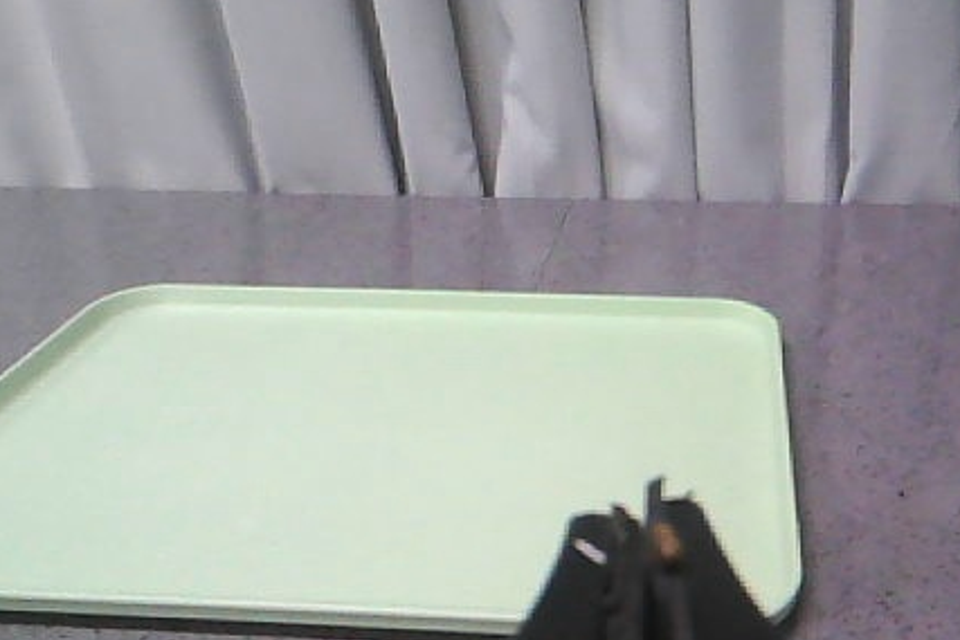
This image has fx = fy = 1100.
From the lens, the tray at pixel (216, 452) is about 48.4 centimeters away.
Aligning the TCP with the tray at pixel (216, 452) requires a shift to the left.
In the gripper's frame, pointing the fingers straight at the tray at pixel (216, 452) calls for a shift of 18.0 centimeters to the left and 16.5 centimeters down.
